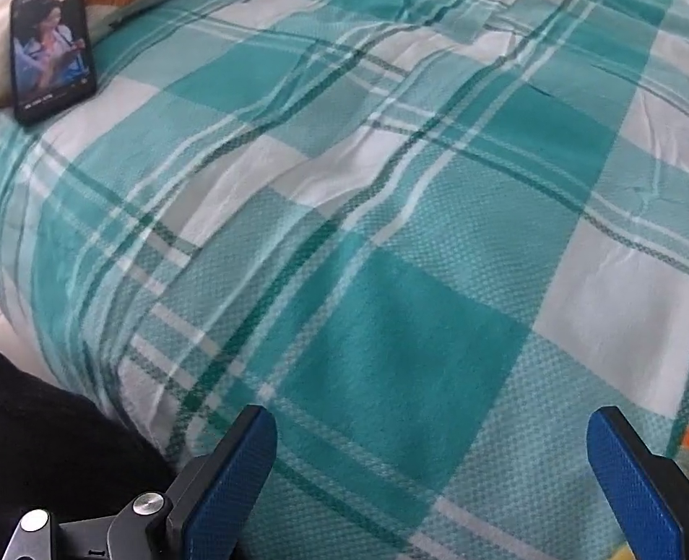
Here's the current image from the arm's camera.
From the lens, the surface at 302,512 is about 14.6 cm away.
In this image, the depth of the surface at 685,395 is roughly 13.8 cm.
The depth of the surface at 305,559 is 14.2 cm.
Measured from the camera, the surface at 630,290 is 16.8 cm away.
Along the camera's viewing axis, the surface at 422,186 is 20.4 cm out.
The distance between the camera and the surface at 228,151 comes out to 21.7 cm.
